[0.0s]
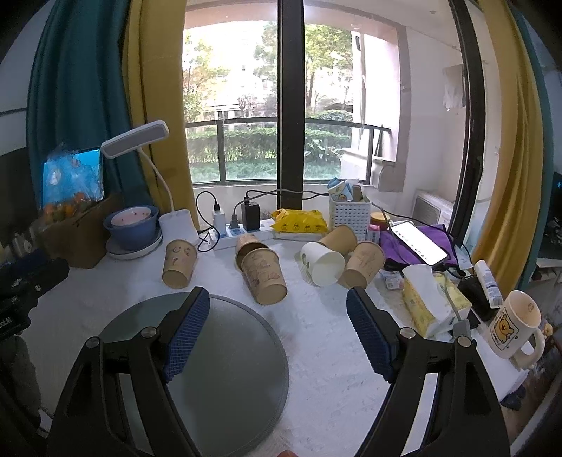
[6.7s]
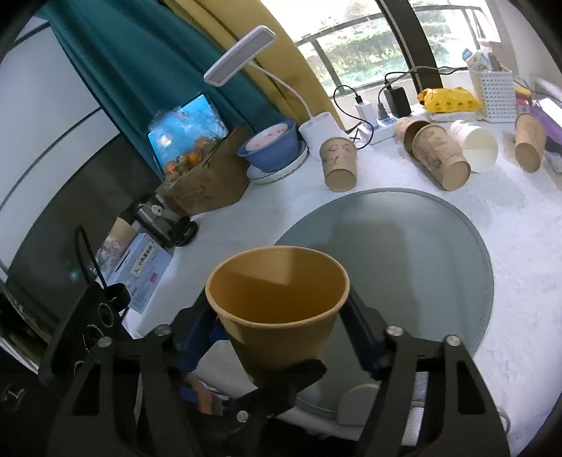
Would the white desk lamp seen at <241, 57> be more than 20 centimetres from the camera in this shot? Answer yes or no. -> yes
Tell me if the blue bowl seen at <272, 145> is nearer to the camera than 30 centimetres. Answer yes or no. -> no
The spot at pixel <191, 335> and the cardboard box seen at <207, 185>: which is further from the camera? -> the cardboard box seen at <207, 185>
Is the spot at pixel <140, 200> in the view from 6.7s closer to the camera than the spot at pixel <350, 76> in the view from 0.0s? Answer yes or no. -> yes
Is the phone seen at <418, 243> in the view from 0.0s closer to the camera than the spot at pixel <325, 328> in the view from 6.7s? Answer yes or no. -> no
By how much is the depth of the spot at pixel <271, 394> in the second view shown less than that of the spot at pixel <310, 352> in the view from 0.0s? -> 18.4 centimetres
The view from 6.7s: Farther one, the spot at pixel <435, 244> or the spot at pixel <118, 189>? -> the spot at pixel <118, 189>
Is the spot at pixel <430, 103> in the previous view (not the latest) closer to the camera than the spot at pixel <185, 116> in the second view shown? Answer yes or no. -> no
